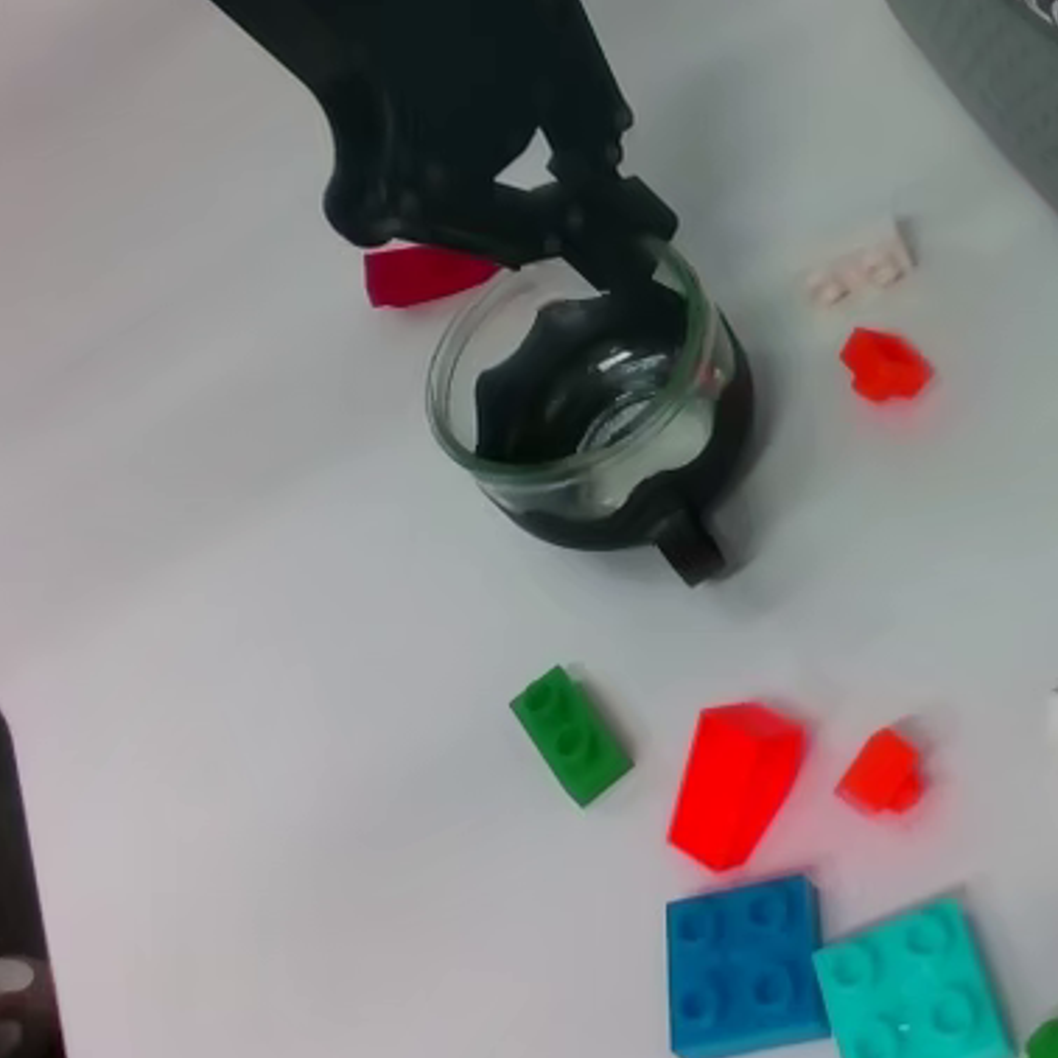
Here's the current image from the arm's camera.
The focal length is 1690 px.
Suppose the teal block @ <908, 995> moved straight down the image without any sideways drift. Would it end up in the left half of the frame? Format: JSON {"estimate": "no"}
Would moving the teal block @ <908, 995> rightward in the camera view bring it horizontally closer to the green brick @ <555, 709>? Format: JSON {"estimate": "no"}
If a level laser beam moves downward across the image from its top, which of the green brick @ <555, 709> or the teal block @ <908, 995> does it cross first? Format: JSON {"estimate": "the green brick"}
